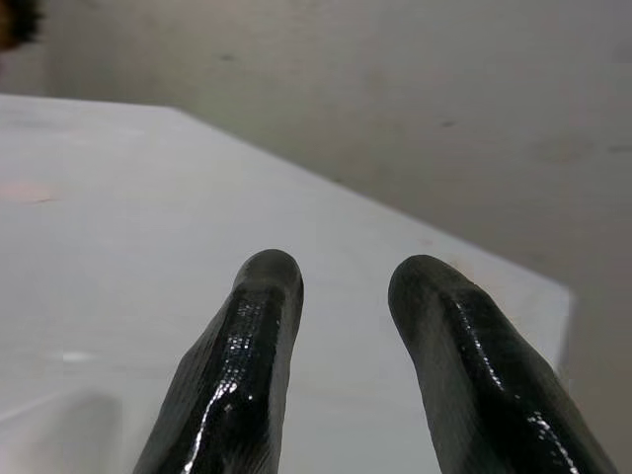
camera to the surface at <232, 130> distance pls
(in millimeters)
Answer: 944
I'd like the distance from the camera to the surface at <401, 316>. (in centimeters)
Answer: 9.7
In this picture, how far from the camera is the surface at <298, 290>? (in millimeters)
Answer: 87
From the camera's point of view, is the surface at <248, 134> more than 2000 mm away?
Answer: No.
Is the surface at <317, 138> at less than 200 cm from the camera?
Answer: Yes.
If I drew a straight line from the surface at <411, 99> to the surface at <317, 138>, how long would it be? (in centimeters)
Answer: 20.0
